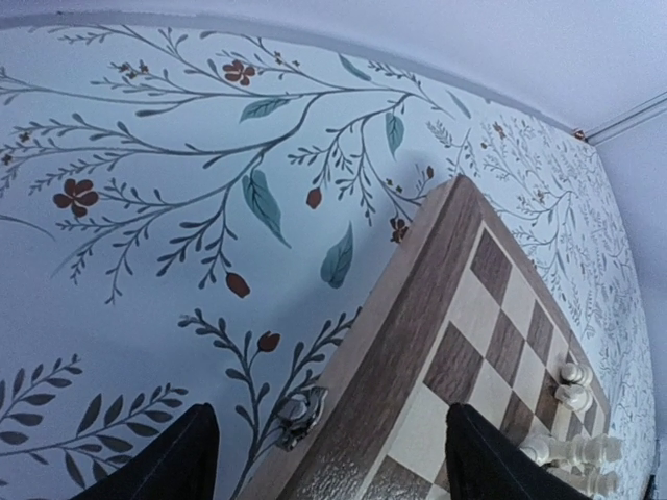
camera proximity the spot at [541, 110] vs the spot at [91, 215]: The spot at [91, 215].
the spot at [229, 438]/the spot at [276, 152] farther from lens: The spot at [276, 152].
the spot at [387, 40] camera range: 9 inches.
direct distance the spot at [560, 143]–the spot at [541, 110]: 2 inches.
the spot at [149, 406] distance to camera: 4 inches.
